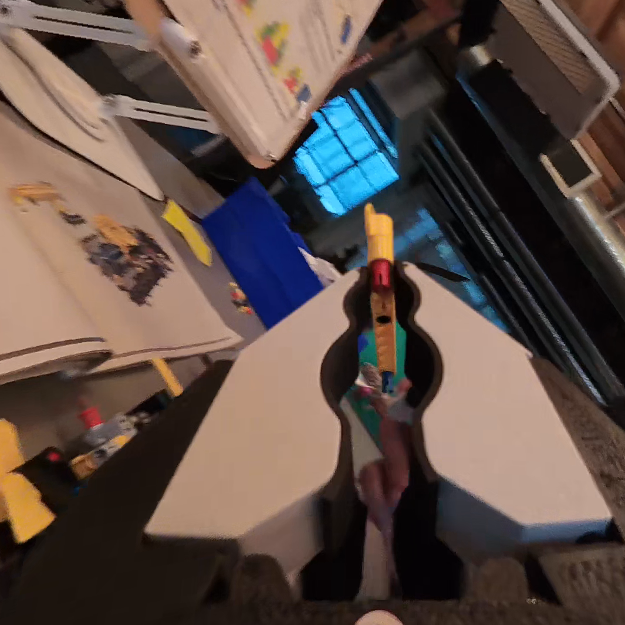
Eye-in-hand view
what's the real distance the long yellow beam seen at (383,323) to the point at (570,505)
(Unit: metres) 0.084
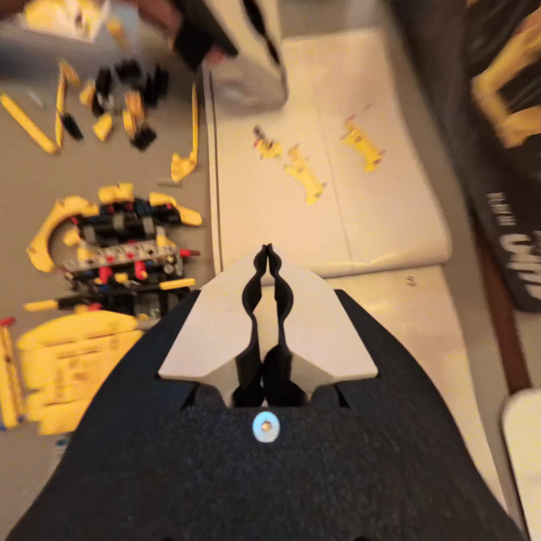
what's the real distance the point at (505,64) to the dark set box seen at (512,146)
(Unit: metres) 0.058
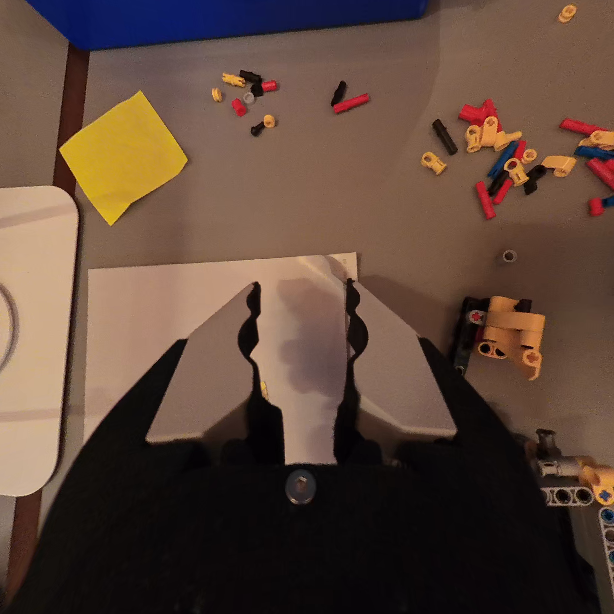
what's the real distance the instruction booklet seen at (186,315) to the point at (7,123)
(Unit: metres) 0.228
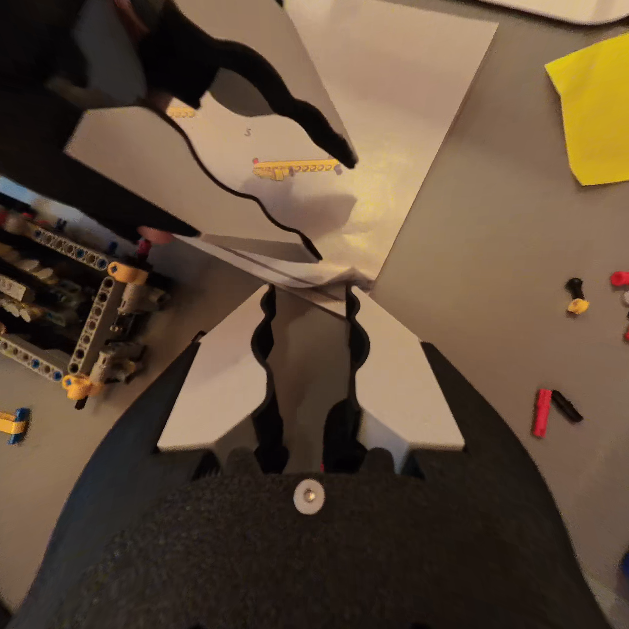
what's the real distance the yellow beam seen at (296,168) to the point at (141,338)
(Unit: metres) 0.153
